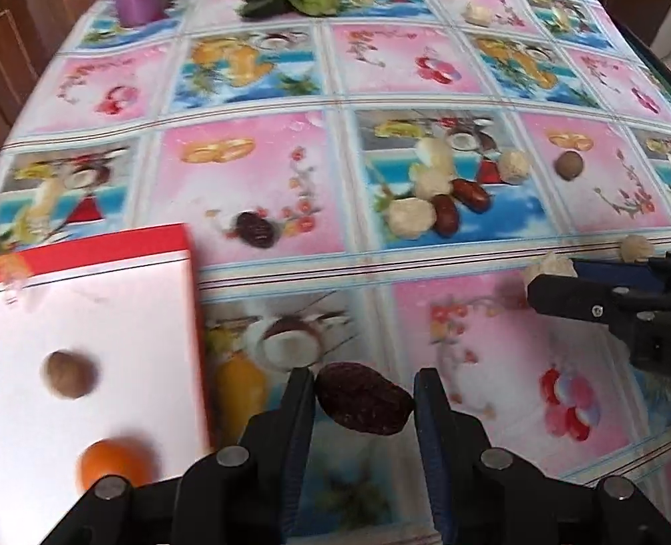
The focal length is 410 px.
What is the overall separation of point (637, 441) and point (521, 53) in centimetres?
39.8

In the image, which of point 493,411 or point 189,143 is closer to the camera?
point 493,411

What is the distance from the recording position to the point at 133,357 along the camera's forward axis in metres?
0.190

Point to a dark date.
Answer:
[362, 397]

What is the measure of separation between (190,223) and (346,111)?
147 millimetres

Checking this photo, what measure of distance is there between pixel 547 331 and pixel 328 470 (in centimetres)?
14.7

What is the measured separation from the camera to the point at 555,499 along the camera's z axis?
0.207 feet

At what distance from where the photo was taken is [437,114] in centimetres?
30.4

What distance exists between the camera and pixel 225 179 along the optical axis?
26.4cm

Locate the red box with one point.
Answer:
(188, 307)

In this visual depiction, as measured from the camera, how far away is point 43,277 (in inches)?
8.14

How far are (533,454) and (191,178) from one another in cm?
26.9

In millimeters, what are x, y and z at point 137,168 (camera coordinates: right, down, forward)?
(-145, -76, 268)

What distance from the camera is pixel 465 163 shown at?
279 mm

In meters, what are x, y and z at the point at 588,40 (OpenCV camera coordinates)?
(0.346, -0.328, 0.424)

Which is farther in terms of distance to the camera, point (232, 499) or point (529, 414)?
point (529, 414)

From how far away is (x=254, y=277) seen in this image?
9.01 inches

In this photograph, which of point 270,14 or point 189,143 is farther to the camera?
point 270,14

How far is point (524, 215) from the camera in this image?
260mm
